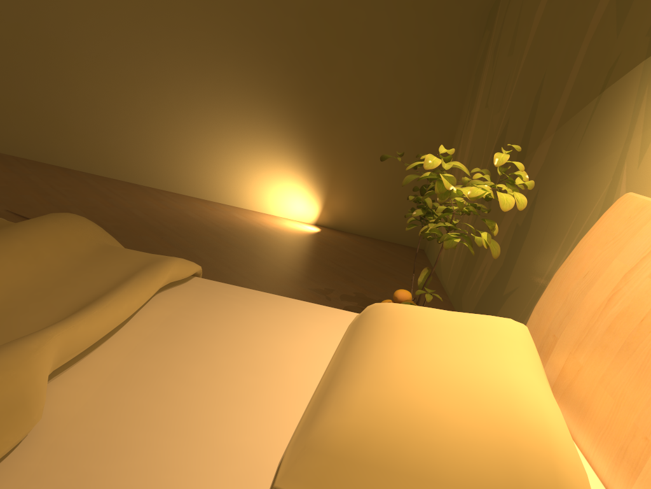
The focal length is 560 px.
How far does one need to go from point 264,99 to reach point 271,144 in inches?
13.3

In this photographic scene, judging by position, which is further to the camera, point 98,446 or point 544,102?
point 544,102

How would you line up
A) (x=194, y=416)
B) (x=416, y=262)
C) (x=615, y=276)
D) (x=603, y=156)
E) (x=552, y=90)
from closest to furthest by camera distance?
(x=194, y=416), (x=615, y=276), (x=603, y=156), (x=552, y=90), (x=416, y=262)

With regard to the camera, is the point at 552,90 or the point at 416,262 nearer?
the point at 552,90

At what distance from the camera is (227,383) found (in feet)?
3.60

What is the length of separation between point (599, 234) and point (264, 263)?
2.01m

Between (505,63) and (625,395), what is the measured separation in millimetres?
2617

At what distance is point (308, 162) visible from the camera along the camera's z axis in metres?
4.34

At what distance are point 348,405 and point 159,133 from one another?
152 inches

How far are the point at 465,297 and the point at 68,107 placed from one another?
3.29 m

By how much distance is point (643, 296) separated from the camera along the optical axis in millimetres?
1182

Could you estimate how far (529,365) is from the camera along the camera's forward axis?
107cm

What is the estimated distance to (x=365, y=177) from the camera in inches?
171

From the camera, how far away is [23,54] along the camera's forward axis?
13.9 feet

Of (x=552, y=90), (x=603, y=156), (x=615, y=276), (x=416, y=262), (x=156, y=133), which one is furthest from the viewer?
(x=156, y=133)

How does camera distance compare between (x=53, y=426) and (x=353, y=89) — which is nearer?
(x=53, y=426)

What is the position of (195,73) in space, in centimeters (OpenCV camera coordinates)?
(-97, -128, 422)

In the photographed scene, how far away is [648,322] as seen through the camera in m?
1.12

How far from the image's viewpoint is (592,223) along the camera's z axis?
5.84 feet

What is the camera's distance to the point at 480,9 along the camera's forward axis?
4.03 m

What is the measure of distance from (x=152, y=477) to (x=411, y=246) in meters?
3.79

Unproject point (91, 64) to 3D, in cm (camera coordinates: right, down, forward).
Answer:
(-176, -135, 423)

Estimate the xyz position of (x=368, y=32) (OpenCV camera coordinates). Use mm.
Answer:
(312, -1542, 4100)
